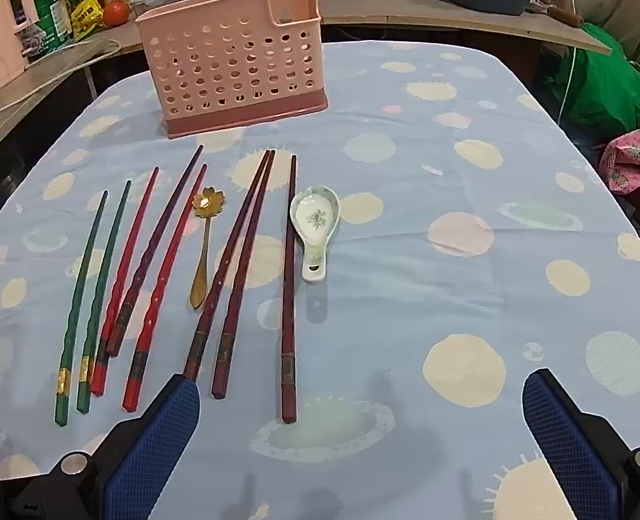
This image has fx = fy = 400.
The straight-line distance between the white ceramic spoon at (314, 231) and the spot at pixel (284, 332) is 89 millimeters.
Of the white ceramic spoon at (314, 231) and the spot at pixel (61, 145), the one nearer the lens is the white ceramic spoon at (314, 231).
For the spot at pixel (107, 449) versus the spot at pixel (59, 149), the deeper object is the spot at pixel (59, 149).
